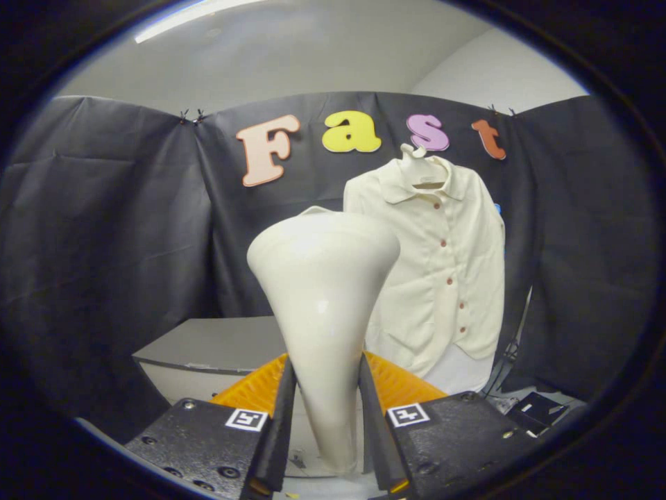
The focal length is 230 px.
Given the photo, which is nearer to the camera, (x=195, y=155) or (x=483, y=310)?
(x=483, y=310)

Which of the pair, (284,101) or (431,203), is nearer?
(431,203)

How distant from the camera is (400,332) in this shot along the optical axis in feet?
1.453

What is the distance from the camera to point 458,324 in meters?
0.451

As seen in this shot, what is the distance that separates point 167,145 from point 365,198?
2.563 feet

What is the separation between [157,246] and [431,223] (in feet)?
2.550

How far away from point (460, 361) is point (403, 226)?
0.415 metres

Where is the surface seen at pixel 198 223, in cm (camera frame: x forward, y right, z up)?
(68.8, -46.4, 10.8)

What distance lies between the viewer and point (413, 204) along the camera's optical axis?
461mm

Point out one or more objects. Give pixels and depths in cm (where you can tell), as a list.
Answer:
- white table (212, 344): 45.2 cm
- cream button-up shirt (445, 271): 45.8 cm
- cream garment steamer (323, 292): 12.3 cm
- white hanger (417, 158)

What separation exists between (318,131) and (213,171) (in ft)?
1.407

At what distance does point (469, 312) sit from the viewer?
46.0cm

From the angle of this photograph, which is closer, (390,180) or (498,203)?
(390,180)

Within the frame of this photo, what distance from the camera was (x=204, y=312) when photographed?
2.245 ft

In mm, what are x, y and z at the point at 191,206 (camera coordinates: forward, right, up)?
(674, -495, 180)

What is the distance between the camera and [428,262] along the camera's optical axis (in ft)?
1.501

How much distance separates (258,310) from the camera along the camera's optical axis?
77.3cm

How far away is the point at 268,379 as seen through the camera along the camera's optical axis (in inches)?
3.79
